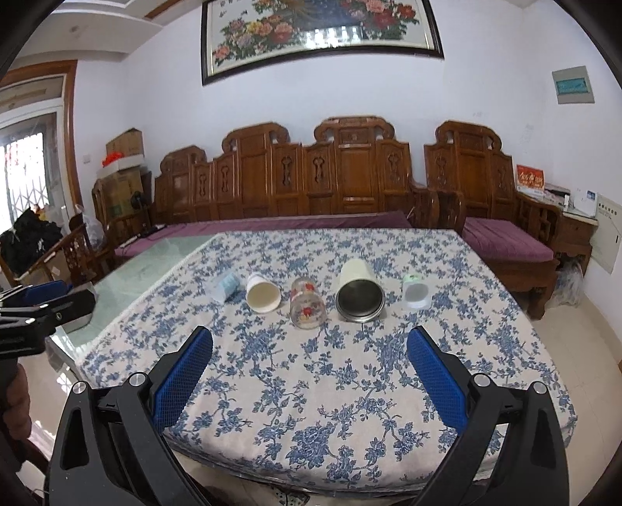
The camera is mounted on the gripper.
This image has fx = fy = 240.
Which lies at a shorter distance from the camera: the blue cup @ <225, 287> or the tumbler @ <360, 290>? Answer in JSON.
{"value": "tumbler"}
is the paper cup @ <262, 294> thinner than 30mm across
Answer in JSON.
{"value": false}
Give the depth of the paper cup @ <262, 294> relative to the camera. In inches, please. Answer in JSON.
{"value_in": 18.9}
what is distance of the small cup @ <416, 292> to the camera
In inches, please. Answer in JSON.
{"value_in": 16.9}
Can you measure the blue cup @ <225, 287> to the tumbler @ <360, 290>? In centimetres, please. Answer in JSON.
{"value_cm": 29.5}
